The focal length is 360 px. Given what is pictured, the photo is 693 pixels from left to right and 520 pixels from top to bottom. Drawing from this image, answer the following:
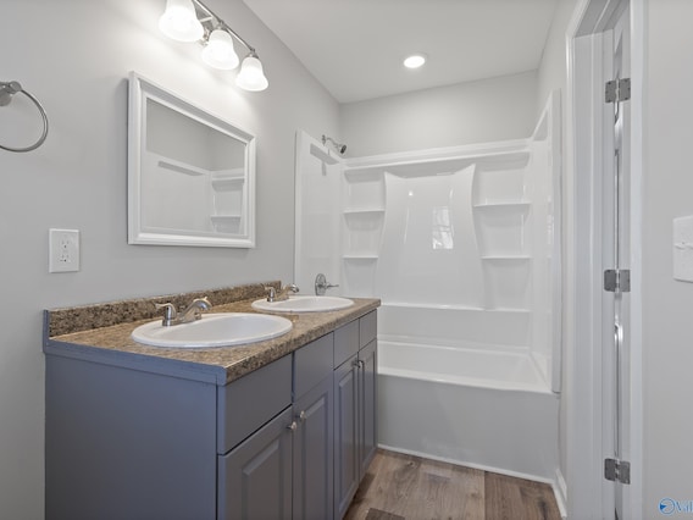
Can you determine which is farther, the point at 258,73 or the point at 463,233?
the point at 463,233

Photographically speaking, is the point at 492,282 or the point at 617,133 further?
the point at 492,282

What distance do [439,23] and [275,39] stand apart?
966mm

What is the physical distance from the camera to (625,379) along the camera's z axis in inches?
55.7

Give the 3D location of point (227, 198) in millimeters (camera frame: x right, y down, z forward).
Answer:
(-585, -302, 1725)

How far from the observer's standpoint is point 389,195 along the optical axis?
10.2ft

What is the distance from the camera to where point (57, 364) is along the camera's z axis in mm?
962

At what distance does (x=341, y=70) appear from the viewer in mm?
2581

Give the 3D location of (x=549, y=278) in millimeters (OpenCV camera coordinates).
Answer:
(1148, 107, 2089)

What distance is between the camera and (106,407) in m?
0.89

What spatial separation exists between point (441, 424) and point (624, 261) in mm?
1280

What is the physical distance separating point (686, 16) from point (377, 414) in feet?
6.60

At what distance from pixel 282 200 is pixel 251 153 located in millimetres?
401

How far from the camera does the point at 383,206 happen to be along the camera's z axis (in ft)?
10.4

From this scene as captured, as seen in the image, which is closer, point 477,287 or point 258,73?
point 258,73

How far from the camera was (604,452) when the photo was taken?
1471 mm

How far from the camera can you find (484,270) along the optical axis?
9.41ft

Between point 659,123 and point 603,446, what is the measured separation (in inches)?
50.5

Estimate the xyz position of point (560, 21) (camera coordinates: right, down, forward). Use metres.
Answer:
(1.07, -1.19, 1.85)

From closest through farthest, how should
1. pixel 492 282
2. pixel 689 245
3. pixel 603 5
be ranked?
pixel 689 245 < pixel 603 5 < pixel 492 282

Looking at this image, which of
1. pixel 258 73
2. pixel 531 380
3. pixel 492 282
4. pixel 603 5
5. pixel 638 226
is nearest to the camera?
pixel 638 226

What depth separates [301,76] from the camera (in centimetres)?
249

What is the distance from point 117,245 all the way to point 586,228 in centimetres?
178
